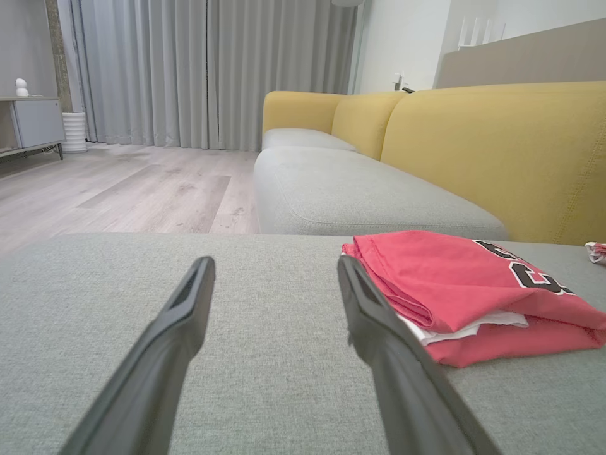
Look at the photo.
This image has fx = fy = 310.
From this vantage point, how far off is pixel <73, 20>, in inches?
117.1 inches
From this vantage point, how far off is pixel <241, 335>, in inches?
9.7 inches
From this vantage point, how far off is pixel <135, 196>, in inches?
68.4 inches
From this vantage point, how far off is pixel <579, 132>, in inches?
27.1 inches
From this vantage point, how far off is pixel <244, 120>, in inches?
140.1 inches
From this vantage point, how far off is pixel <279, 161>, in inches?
47.5 inches
